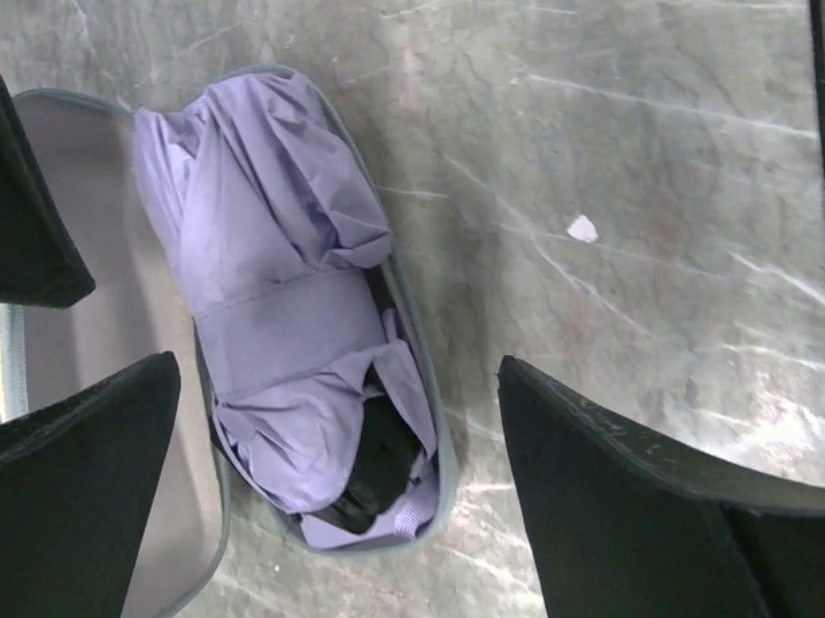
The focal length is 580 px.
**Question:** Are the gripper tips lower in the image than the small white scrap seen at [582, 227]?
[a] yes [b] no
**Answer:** [a] yes

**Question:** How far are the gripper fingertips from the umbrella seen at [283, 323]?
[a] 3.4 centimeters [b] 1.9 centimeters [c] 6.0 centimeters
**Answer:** [a] 3.4 centimeters

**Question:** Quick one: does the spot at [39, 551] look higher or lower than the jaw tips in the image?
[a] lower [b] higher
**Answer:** [a] lower

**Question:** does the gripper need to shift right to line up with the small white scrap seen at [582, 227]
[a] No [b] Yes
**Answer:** [b] Yes

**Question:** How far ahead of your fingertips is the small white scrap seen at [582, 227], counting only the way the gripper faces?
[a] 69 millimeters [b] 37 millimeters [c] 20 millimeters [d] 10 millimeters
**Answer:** [a] 69 millimeters

